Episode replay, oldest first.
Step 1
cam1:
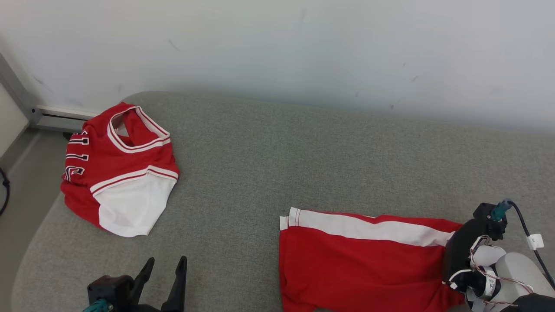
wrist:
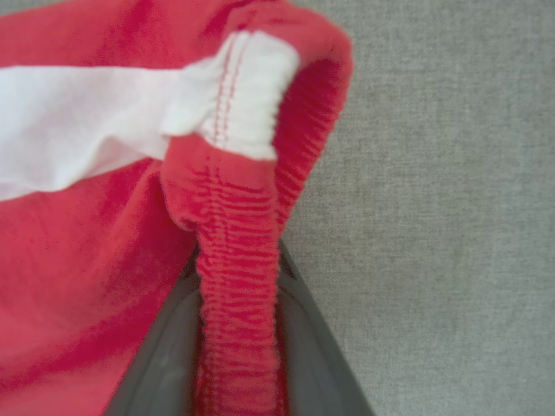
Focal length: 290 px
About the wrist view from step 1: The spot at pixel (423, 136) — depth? 9.8 cm
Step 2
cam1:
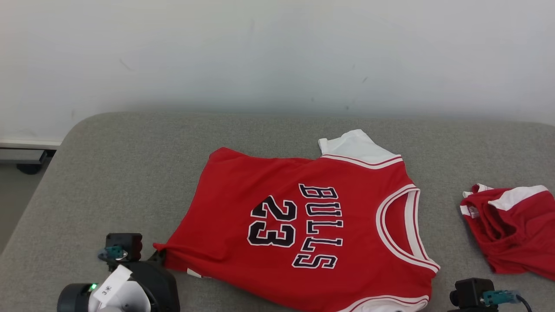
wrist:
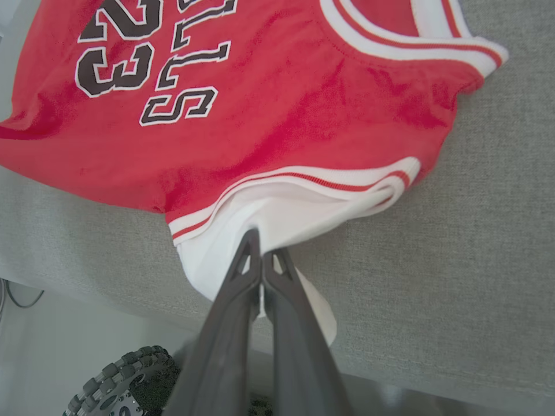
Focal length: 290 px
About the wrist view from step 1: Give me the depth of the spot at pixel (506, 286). 10.9 cm
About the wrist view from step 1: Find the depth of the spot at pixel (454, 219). 10.3 cm
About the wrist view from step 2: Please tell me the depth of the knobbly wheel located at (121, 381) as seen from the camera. 42.2 cm
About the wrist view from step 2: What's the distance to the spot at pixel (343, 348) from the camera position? 16.0 cm
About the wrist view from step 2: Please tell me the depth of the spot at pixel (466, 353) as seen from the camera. 13.7 cm
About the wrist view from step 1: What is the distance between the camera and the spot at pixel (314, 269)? 10.3 cm
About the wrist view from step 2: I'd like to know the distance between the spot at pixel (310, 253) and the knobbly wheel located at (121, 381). 43.8 cm
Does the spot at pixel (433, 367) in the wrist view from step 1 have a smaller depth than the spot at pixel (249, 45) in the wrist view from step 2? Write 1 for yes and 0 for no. 1
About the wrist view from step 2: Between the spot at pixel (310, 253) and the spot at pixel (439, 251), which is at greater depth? the spot at pixel (310, 253)
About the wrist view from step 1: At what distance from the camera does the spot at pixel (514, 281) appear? 10.9 cm
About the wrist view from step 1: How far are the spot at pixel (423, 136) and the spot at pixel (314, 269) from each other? 5.8 cm
